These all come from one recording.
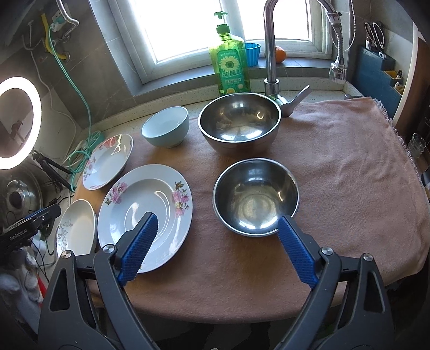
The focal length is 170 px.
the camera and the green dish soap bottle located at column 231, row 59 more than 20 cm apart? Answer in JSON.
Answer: {"result": true}
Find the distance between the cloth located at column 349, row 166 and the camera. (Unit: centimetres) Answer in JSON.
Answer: {"result_cm": 23.3}
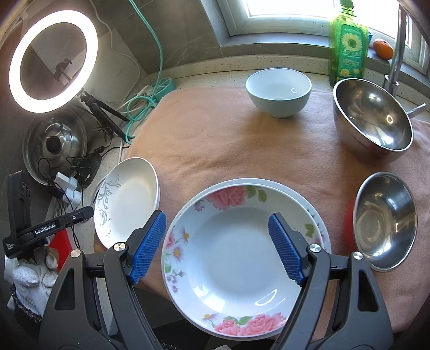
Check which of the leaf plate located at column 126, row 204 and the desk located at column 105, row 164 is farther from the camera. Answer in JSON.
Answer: {"result": "desk"}
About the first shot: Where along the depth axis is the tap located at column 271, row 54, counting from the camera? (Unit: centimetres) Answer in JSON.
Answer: {"result_cm": 26.3}
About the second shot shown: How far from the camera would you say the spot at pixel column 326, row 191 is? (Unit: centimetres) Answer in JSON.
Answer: {"result_cm": 17.8}
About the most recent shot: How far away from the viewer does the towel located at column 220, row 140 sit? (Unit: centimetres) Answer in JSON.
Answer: {"result_cm": 27.0}
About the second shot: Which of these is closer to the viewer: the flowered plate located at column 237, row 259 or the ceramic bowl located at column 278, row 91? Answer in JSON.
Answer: {"result": "flowered plate"}
